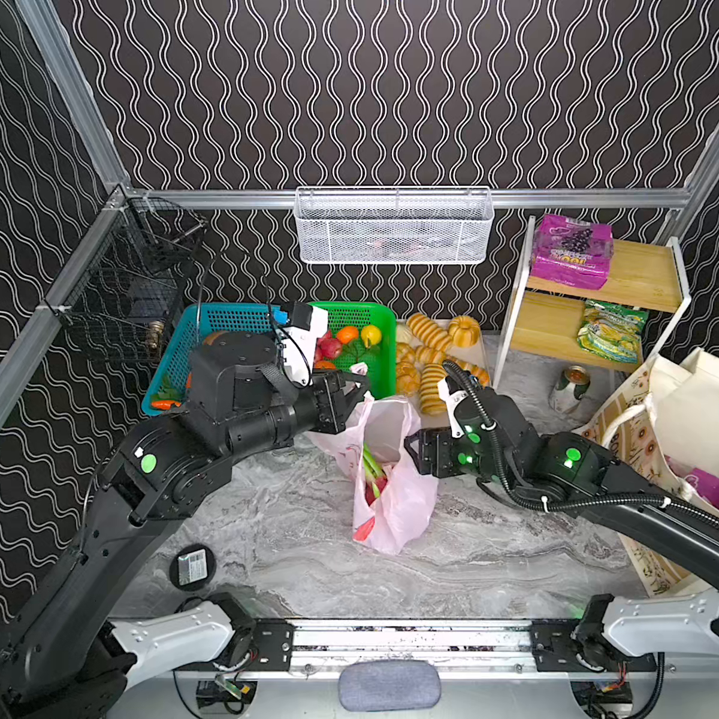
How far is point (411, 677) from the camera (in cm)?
70.9
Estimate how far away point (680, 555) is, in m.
0.44
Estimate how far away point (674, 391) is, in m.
0.81
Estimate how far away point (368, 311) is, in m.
1.17
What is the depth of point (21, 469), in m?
0.69
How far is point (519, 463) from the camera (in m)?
0.51
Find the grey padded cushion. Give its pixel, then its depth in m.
(362, 682), 0.703 m
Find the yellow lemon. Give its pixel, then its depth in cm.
(370, 335), 115.9 cm
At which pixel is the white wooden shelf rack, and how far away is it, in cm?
(648, 277), 87.1 cm
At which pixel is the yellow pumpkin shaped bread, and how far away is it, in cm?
(464, 331), 118.1 cm
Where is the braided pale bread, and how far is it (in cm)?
(406, 355), 113.1 cm
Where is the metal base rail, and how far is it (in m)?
(545, 648), 0.752 m
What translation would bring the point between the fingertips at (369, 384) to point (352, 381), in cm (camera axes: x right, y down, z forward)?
-2.1, -0.5, -3.2
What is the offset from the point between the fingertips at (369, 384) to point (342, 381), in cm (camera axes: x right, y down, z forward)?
-2.8, -0.5, -8.9
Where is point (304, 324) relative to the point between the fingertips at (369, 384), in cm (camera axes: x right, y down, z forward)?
-7.2, -6.8, -7.2
